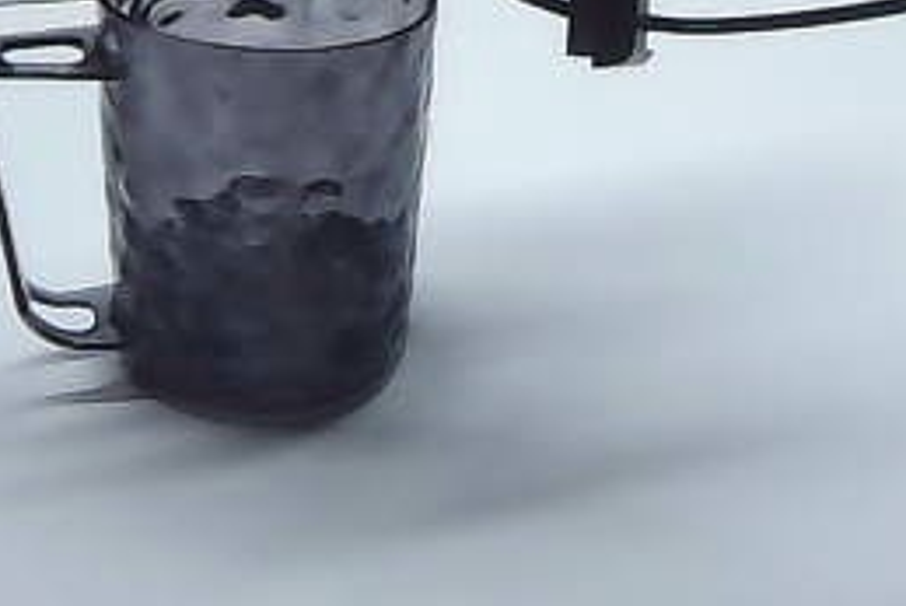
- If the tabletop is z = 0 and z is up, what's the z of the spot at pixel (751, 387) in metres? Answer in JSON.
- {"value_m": 0.000}
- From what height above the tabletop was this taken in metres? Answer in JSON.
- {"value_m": 0.239}
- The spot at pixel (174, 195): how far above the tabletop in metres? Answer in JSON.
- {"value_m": 0.059}
